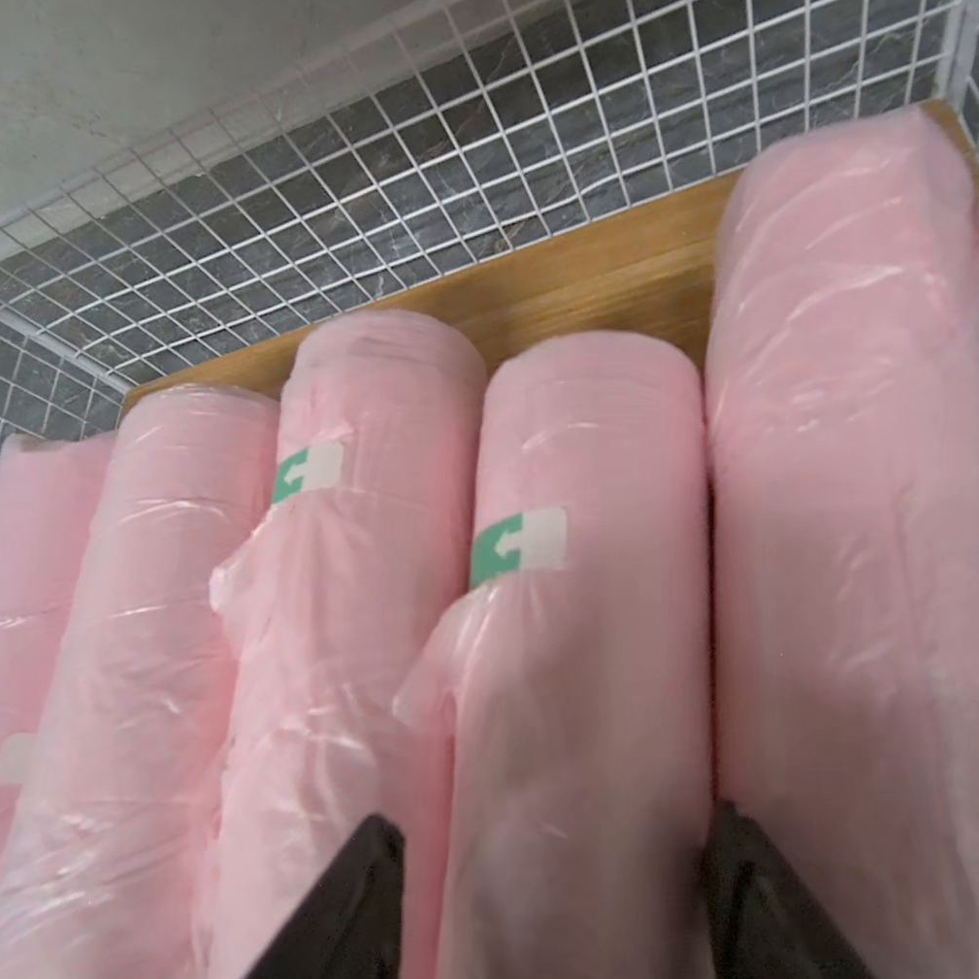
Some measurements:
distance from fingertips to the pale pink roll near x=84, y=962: 9 cm
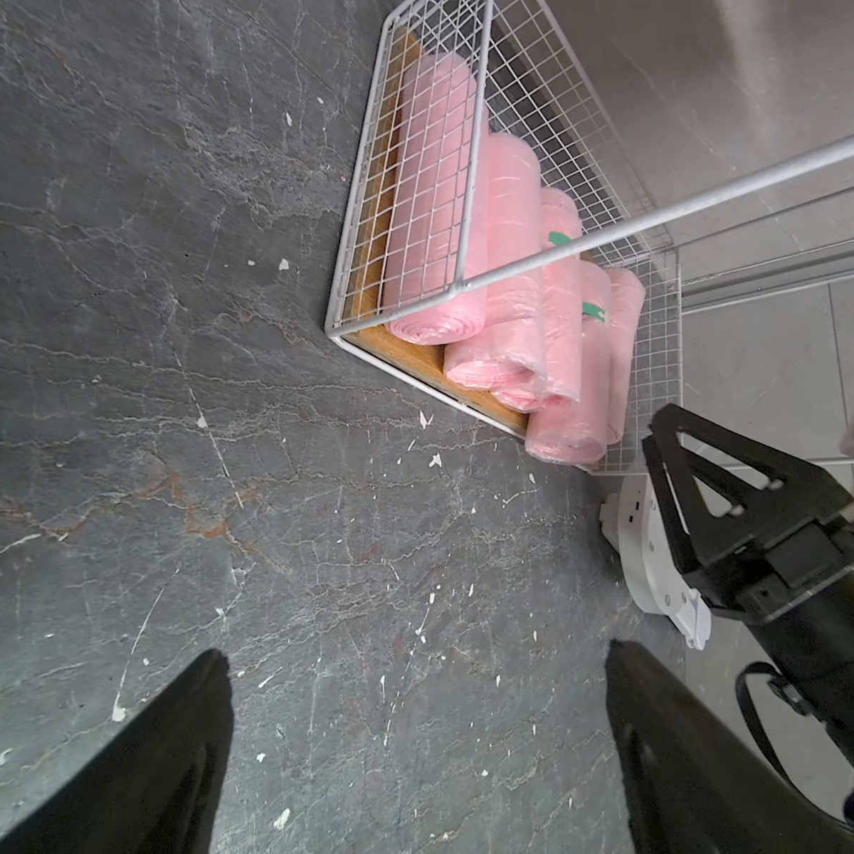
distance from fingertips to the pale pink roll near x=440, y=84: 26 cm
